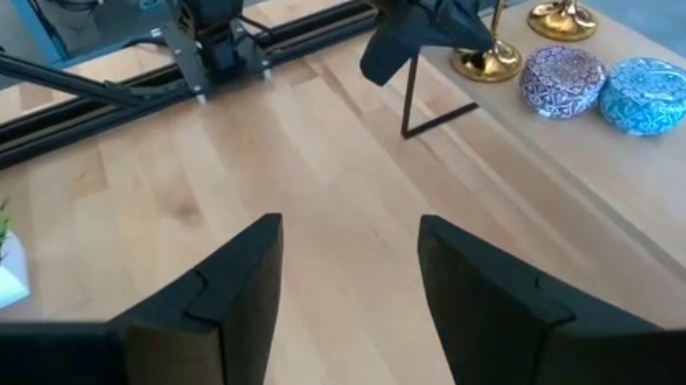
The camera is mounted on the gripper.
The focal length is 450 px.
### The gripper must shift which way to line up with the blue patterned tin at column 651, row 93, left or right?
Right

### How far in the gripper's pointing direction does the blue patterned tin at column 651, row 93 lie beyond the fingertips?
Approximately 240 millimeters

